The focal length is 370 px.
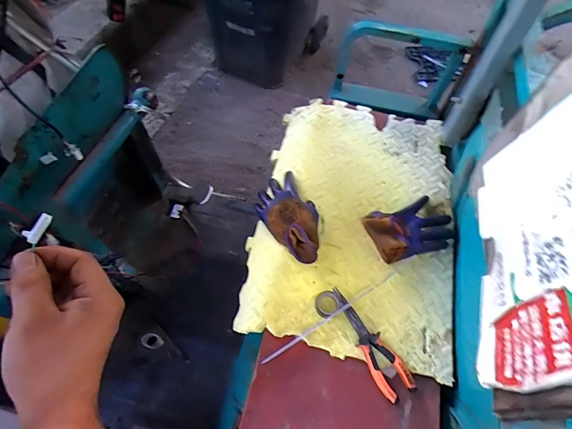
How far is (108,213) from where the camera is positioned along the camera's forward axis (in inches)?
39.19

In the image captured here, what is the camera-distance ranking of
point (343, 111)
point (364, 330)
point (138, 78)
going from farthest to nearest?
point (138, 78) → point (343, 111) → point (364, 330)

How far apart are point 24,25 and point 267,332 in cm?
86.7

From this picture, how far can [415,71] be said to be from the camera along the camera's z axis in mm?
2083

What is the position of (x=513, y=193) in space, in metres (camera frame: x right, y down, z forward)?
(0.305, -0.028, 0.494)

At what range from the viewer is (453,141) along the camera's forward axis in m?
0.802

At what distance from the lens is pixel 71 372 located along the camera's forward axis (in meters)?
0.266

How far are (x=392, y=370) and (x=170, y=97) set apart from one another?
1.685 meters

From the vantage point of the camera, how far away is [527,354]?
0.394m

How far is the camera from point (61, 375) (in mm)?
263

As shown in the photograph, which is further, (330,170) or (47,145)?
(330,170)

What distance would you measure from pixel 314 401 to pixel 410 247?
31.3cm

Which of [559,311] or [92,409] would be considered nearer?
[92,409]

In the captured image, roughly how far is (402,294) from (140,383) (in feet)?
2.279

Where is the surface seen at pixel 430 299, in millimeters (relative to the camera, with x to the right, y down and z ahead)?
(261, 153, 666)

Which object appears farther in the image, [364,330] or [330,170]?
[330,170]

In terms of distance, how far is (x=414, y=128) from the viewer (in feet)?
2.896

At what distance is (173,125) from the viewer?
169.9 centimetres

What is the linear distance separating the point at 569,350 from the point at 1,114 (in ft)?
3.933

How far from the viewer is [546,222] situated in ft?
1.310

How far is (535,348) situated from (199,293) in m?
0.977

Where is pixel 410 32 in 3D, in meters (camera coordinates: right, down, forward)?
(0.273, -0.401, 0.809)

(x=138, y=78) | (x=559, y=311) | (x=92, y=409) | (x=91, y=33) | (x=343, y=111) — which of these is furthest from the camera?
(x=138, y=78)
